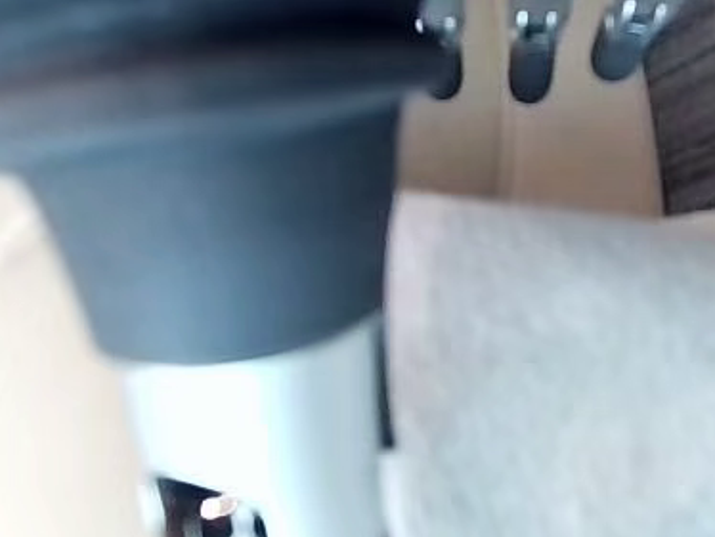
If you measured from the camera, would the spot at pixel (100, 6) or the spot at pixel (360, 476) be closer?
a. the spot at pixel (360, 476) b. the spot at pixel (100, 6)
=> b
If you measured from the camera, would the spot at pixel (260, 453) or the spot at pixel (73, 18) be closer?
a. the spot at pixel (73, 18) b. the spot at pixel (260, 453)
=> a
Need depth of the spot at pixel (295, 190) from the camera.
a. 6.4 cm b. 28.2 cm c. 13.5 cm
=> a
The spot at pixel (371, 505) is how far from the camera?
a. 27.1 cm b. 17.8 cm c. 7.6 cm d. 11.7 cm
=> c
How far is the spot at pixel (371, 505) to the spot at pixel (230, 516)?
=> 2.0 cm
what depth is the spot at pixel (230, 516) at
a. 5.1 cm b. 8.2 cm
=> b
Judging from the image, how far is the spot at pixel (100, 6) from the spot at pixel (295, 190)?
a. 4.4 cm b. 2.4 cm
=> b
